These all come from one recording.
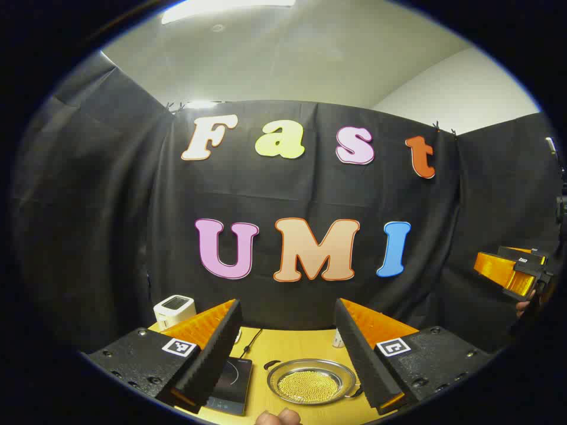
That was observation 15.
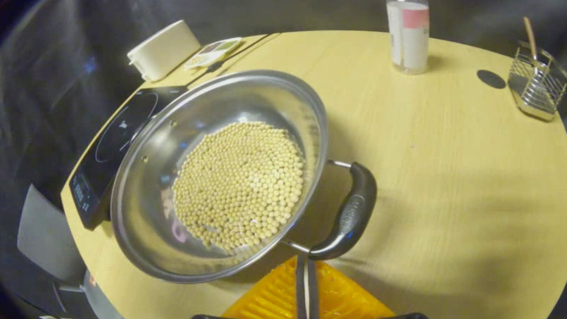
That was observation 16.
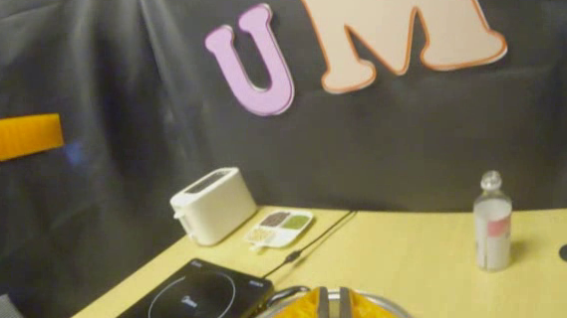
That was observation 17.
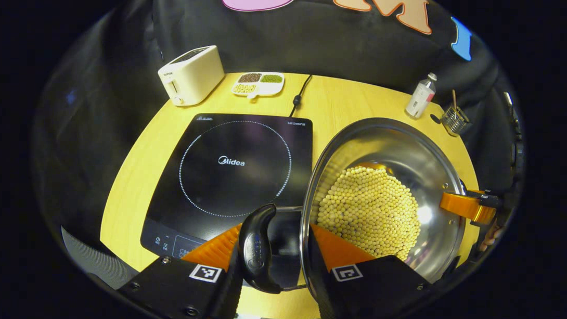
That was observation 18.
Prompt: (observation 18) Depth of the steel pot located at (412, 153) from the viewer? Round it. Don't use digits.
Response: Twenty centimetres

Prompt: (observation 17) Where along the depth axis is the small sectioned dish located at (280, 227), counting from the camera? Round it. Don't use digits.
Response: Seventy-nine centimetres

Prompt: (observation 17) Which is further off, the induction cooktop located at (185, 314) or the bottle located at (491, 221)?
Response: The induction cooktop

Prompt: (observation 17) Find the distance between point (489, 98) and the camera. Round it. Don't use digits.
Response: Forty-seven centimetres

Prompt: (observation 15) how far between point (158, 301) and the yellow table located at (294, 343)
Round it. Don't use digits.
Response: Seventy-five centimetres

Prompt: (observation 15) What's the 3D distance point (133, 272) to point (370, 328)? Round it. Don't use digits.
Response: One hundred five centimetres

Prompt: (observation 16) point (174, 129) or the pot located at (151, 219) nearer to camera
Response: The pot located at (151, 219)

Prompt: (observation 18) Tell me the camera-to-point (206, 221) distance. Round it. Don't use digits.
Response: Twenty-one centimetres

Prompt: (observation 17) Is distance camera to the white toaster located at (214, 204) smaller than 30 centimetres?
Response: Nope

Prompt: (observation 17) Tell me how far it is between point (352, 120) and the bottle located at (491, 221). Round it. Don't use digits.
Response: Thirty-eight centimetres

